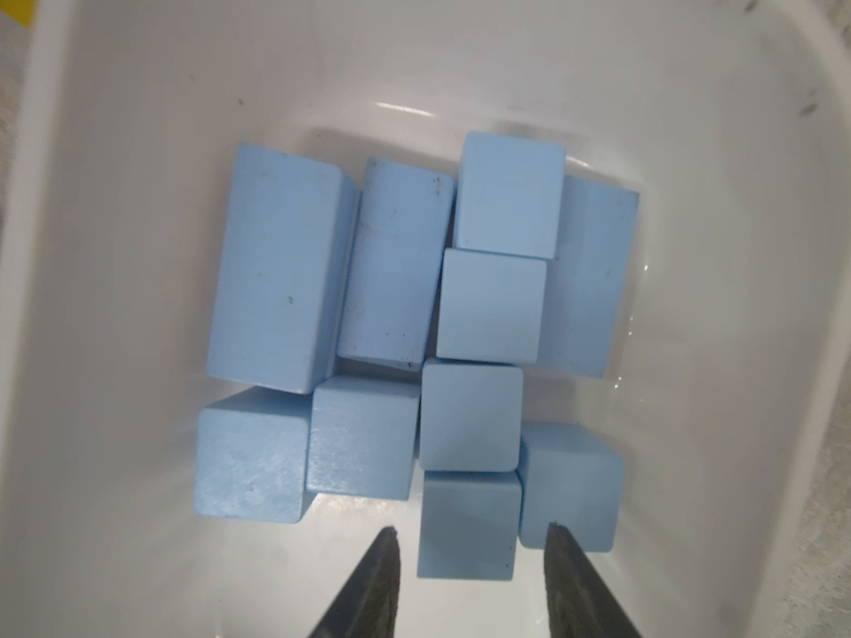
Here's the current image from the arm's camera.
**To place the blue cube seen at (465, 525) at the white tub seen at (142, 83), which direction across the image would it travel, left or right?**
Left.

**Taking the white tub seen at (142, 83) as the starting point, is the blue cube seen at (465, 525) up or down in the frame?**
Down.

